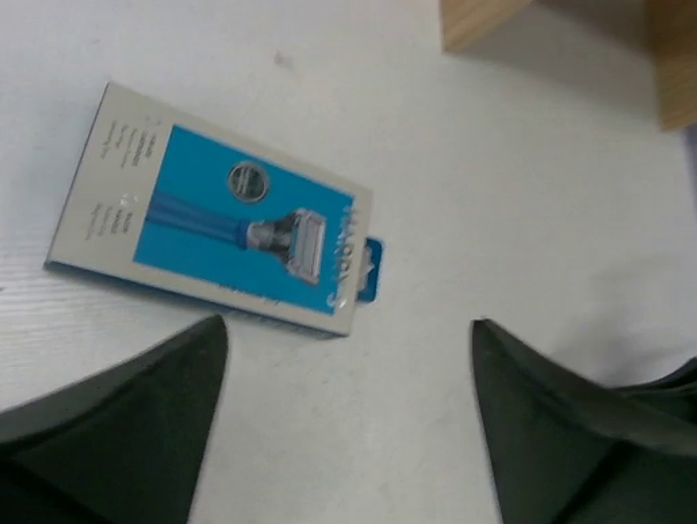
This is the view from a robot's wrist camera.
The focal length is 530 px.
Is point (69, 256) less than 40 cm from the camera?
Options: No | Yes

Yes

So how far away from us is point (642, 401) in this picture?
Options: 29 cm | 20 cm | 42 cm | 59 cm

42 cm

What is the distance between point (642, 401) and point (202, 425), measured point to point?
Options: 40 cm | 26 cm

40 cm

